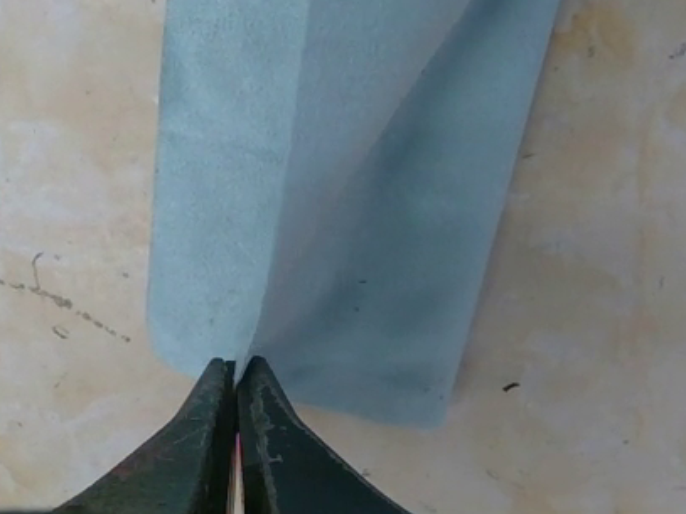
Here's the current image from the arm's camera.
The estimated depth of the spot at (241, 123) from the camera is 13.8 cm.
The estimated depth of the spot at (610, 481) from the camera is 17.4 cm.
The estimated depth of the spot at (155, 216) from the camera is 14.7 cm.
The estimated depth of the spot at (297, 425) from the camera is 10.4 cm.
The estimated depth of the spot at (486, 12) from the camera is 13.2 cm.
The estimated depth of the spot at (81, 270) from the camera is 15.2 cm.
